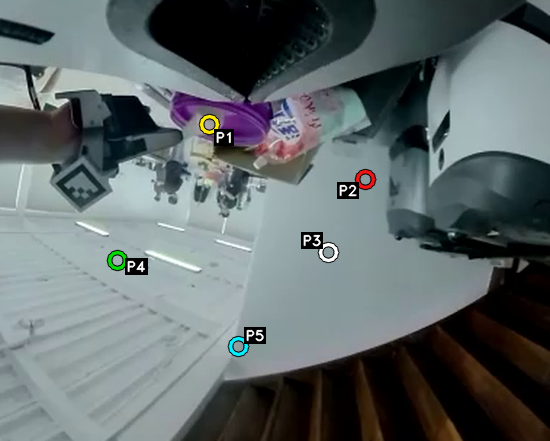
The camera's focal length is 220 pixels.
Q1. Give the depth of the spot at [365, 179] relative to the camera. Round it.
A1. 1.5 meters.

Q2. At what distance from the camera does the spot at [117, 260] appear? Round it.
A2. 3.4 meters.

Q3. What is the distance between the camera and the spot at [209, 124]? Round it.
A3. 0.3 meters.

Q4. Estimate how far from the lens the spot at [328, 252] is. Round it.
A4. 1.5 meters.

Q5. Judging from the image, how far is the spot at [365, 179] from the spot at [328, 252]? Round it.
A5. 0.6 meters.

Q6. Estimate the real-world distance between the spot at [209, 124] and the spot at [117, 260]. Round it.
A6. 4.2 meters.

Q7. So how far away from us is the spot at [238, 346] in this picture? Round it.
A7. 1.6 meters.

